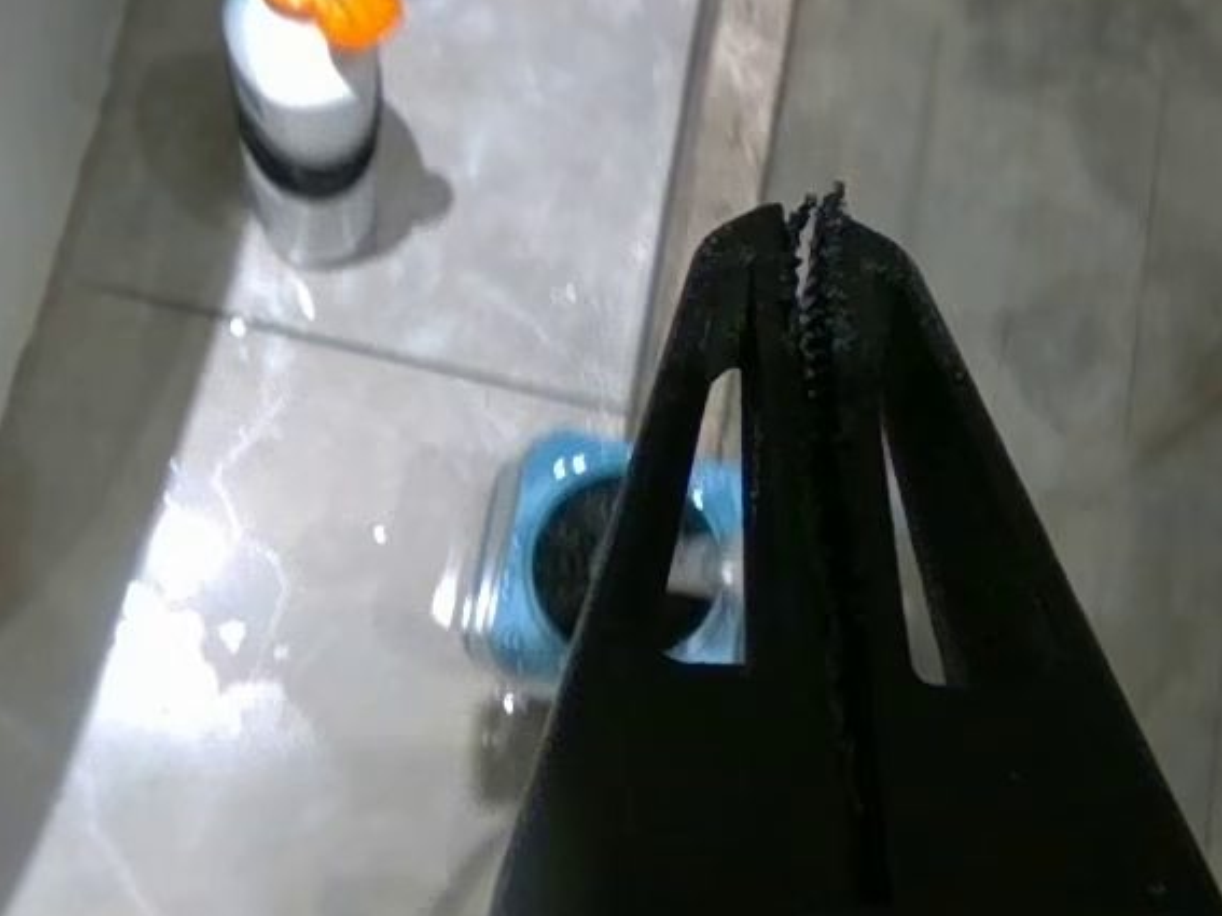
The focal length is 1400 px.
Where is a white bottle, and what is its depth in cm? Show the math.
Pixel: (313, 16)
Opposite edges: (236, 86), (379, 103)
Span in the image = sqrt((379 - 236)^2 + (103 - 86)^2) = 144 px
Real span ≈ 5.5 cm
Depth = focal length * real span / span in the image = 1400 * 5.5 / 144 = 53.5 cm
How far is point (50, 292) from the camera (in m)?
0.709
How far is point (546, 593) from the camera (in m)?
0.569
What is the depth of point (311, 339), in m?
0.734
